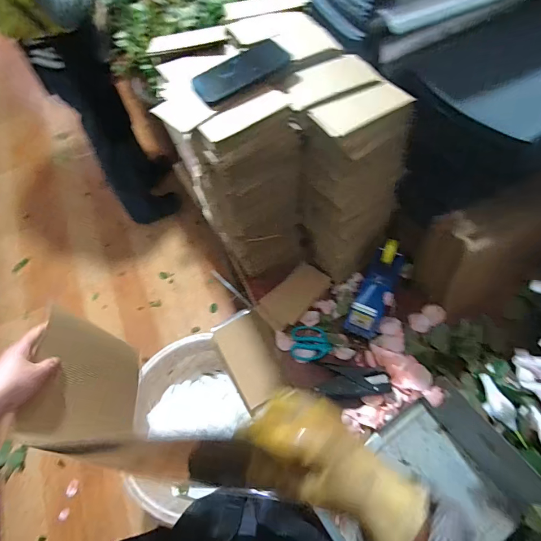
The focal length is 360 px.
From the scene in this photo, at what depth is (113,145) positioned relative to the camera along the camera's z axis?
1812 millimetres

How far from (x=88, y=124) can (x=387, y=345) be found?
5.536 feet

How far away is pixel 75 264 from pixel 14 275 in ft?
1.246

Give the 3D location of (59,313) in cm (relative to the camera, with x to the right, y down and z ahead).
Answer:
(-33.3, 6.7, 56.7)

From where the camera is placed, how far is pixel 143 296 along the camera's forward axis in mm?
1943

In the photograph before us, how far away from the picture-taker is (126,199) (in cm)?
205.4

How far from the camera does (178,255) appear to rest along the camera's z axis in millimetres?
2009

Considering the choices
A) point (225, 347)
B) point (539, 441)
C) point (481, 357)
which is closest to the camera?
point (539, 441)

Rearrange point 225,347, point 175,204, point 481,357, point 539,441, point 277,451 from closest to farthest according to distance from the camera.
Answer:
point 277,451, point 539,441, point 481,357, point 225,347, point 175,204

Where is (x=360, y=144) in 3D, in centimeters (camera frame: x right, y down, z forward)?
(13.9, -19.5, 56.0)

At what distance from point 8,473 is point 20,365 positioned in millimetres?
1468

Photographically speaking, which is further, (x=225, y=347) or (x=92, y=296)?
(x=92, y=296)

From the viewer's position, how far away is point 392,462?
62.0 cm

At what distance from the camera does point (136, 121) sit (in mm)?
1798

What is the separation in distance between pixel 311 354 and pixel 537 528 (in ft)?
1.397

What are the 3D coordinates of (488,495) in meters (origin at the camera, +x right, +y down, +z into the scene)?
(0.354, 0.364, 0.583)

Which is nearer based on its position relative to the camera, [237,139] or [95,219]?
[237,139]

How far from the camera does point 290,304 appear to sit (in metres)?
0.789

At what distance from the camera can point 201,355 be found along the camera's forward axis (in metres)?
1.439

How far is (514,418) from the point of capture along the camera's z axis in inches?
22.51

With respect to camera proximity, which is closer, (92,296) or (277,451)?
(277,451)

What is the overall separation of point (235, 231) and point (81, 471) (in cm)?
138.3

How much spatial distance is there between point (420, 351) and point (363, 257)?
0.229m
